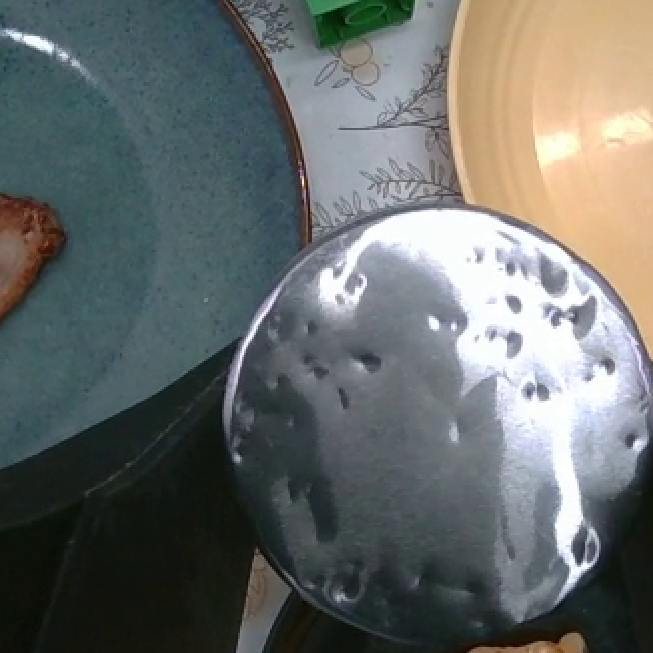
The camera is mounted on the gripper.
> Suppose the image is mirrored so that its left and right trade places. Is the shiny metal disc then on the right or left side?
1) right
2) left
2
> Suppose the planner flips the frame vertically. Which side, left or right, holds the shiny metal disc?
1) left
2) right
2
